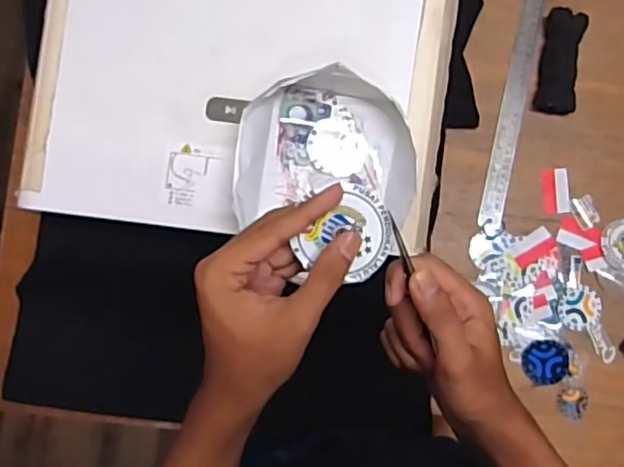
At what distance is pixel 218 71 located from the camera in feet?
2.032

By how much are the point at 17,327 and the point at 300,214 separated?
0.539 meters

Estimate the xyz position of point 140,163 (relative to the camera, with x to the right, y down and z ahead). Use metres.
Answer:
(-0.167, -0.068, 0.611)

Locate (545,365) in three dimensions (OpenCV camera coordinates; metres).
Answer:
(0.284, 0.160, 0.712)

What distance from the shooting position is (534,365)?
717 mm

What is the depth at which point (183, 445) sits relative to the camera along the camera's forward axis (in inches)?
14.96

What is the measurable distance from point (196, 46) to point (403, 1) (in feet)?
0.693

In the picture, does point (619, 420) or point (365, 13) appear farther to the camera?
point (619, 420)

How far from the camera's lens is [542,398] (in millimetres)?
710

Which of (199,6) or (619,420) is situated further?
(619,420)

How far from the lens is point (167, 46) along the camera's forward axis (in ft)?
2.042

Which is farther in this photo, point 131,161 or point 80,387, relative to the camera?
point 80,387

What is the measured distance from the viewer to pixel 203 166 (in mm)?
604

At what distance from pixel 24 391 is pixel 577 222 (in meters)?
0.707

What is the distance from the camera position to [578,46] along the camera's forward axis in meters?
0.750

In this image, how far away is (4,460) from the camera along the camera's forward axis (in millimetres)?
1531

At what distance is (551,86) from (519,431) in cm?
49.7

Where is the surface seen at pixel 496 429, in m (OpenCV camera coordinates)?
(0.123, 0.130, 0.388)

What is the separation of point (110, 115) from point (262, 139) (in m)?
0.158

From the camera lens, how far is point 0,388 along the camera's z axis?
74.9cm

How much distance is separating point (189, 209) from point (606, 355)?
528mm
